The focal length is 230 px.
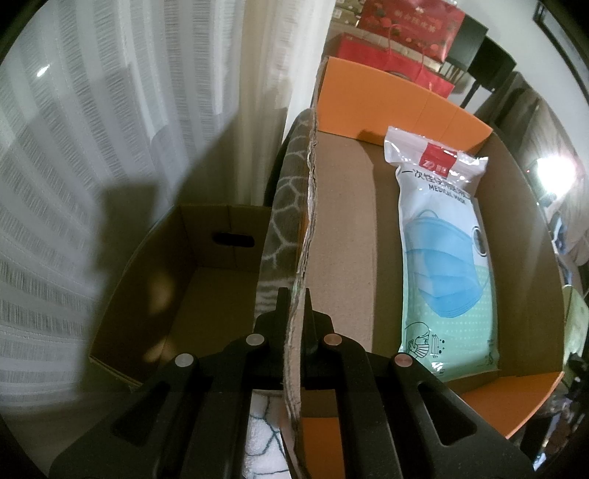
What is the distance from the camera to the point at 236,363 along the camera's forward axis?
0.068 meters

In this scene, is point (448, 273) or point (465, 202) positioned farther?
point (465, 202)

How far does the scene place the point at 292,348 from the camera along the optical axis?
75mm

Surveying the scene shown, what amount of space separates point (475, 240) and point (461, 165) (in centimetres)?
9.2

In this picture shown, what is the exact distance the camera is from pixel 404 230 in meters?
0.194

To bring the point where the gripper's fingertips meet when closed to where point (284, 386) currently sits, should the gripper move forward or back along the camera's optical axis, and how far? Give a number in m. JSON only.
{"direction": "back", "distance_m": 0.067}

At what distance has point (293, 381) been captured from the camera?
0.066m

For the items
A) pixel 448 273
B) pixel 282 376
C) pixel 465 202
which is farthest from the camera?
pixel 465 202

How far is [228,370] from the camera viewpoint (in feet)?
0.210

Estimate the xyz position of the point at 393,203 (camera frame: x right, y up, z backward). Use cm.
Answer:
(9.9, 3.5, -21.0)

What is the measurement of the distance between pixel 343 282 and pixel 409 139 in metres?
0.174

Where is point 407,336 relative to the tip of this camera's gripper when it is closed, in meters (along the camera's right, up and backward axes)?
(0.088, -0.042, -0.020)

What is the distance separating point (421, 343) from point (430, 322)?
18mm

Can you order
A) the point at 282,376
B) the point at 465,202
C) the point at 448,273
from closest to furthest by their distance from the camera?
the point at 282,376 < the point at 448,273 < the point at 465,202

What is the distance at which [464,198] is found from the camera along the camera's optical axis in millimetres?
209

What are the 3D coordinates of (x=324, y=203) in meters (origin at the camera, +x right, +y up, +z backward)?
(0.026, 0.030, -0.197)

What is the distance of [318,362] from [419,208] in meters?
0.180

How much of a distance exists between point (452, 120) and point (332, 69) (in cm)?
15.8

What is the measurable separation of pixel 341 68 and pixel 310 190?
16.8 cm

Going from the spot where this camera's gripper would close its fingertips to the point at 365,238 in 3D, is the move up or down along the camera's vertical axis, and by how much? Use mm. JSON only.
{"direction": "up", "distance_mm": 34}

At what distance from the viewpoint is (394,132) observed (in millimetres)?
213

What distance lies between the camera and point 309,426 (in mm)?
107

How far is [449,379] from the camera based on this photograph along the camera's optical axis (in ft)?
0.441

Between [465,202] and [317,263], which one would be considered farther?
[465,202]

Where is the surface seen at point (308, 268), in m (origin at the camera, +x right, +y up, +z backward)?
(0.010, -0.023, -0.169)

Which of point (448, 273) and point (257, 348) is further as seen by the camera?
point (448, 273)

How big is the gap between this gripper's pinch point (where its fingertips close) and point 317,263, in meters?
0.047
